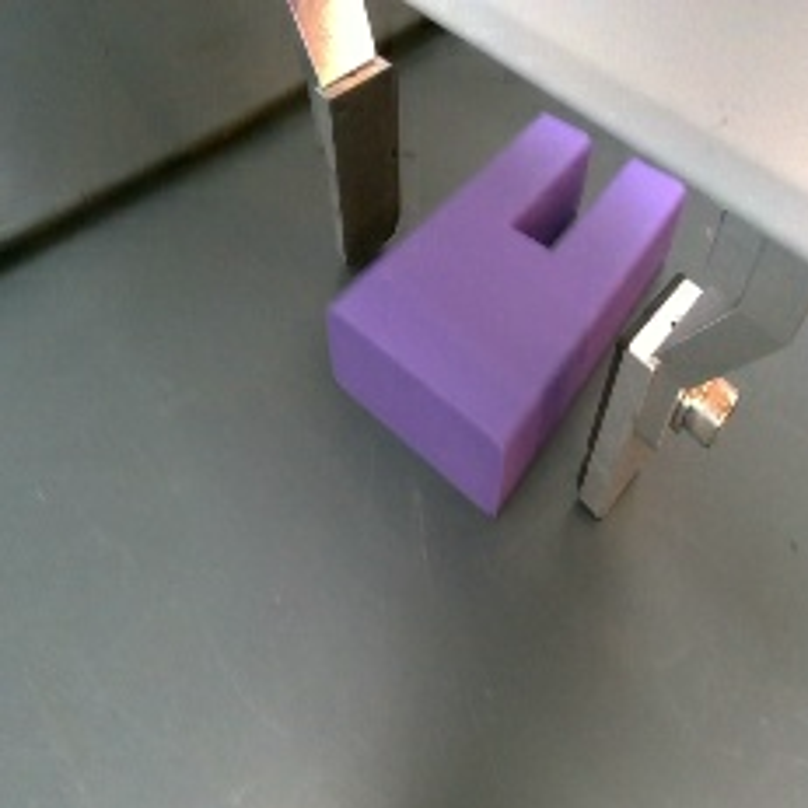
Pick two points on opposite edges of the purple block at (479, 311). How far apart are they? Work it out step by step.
Physical size ≈ 10.0 cm
Endpoints: (399, 432), (589, 147)
Size in pixels = √((589 − 399)² + (432 − 147)²) = 343 px
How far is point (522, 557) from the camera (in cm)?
12.3
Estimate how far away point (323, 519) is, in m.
0.126
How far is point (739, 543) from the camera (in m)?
0.127
